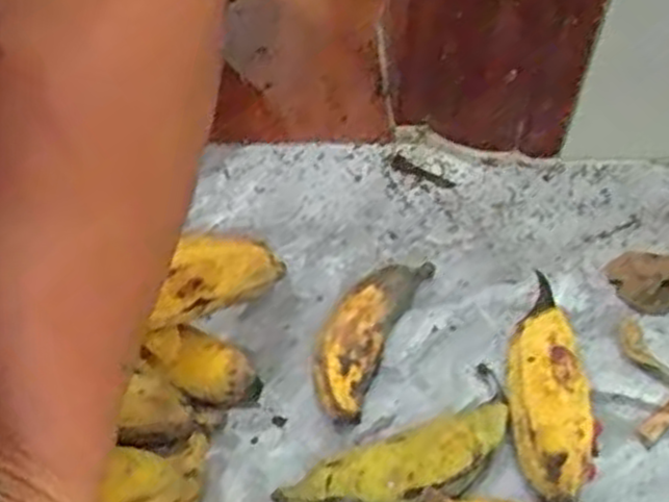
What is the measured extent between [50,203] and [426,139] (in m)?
0.345

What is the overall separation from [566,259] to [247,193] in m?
0.202

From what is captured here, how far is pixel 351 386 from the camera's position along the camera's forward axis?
41.5cm

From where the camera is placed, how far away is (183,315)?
1.329 ft

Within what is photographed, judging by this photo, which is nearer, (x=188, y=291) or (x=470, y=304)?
(x=188, y=291)

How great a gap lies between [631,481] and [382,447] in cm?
12.8

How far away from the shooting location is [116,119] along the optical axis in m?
0.251

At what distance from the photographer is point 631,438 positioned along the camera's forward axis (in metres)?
0.413

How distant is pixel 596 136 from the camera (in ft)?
2.306

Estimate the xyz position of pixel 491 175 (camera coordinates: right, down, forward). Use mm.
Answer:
(102, -49, 533)

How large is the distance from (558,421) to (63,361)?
0.240m

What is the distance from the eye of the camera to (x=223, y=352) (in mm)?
414

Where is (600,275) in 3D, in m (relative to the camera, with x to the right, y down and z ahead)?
(0.157, 0.014, 0.481)

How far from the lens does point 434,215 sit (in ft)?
1.689

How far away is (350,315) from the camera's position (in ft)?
1.433

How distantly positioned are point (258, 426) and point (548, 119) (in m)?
0.267

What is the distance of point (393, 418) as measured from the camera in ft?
1.396

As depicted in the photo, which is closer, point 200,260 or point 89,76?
point 89,76

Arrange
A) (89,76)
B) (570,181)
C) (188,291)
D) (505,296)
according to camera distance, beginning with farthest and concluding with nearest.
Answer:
(570,181)
(505,296)
(188,291)
(89,76)

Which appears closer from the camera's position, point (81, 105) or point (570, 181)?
point (81, 105)

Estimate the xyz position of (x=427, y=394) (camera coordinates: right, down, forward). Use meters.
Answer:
(0.049, 0.075, 0.433)

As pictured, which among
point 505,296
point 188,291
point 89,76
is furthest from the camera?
point 505,296

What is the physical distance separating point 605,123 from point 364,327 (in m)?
0.350
